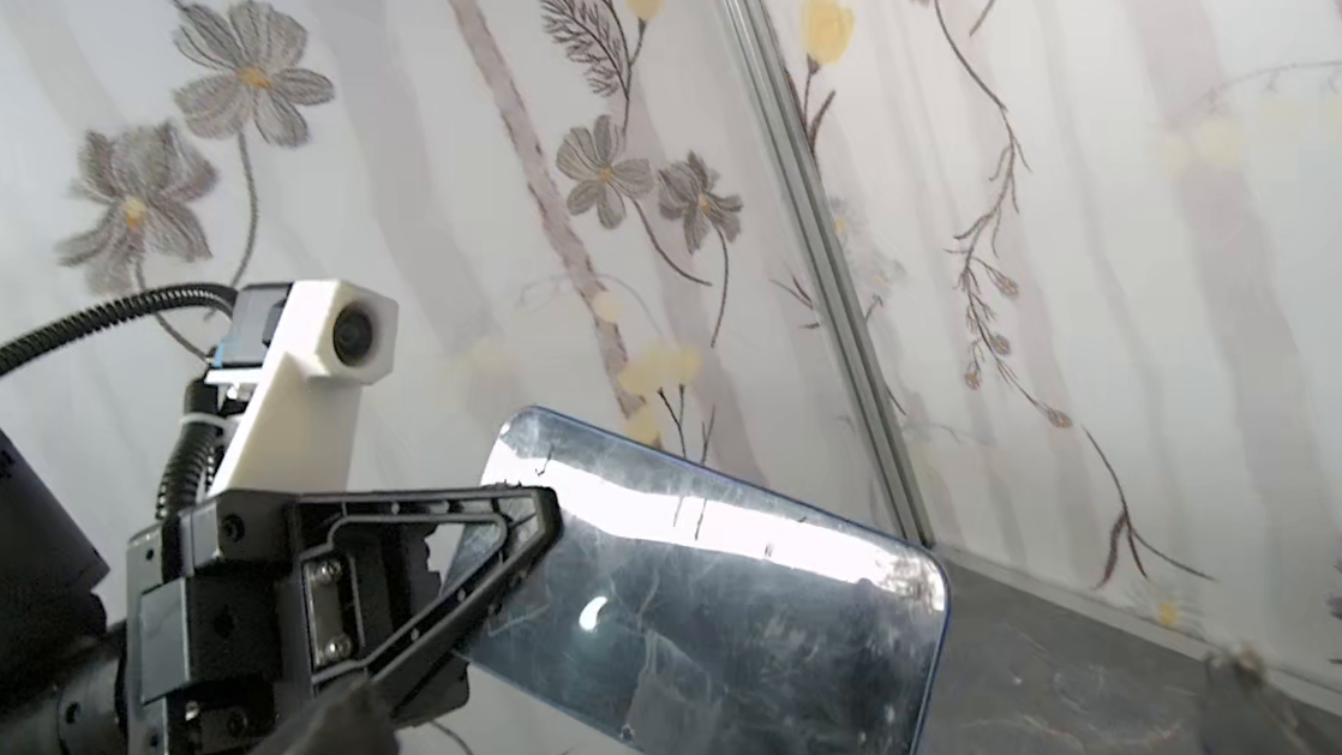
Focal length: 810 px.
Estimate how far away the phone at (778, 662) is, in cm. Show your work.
Physical size ~ 11.6 cm
Endpoints: (538, 571), (926, 718)
Apparent size = sqrt((926 - 538)**2 + (718 - 571)**2) = 415 px
Distance from the camera = focal length * physical size / apparent size = 810 * 11.6 / 415 = 22.6 cm
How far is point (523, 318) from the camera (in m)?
0.757
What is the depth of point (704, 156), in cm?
86.1
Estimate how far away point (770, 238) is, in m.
0.908
